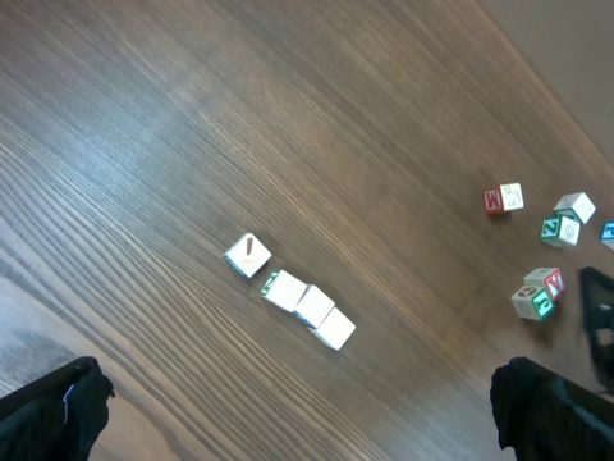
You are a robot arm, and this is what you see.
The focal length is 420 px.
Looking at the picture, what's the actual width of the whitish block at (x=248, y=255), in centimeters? Around 3 centimeters across.
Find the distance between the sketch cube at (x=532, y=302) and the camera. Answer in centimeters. The camera is 48 centimeters from the sketch cube at (x=532, y=302).
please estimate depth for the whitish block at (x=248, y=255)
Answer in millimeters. Its depth is about 382 millimeters.
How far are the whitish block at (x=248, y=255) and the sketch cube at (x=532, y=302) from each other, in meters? ~0.34 meters
